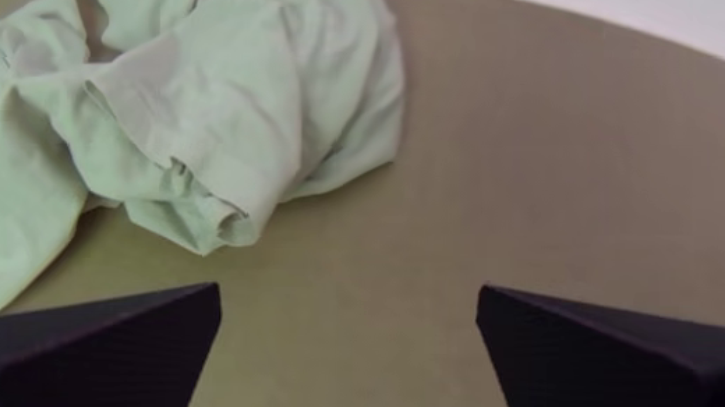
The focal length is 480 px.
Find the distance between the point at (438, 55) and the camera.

34.6 cm

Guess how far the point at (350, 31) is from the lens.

27.7 cm

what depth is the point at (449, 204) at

29.7 cm

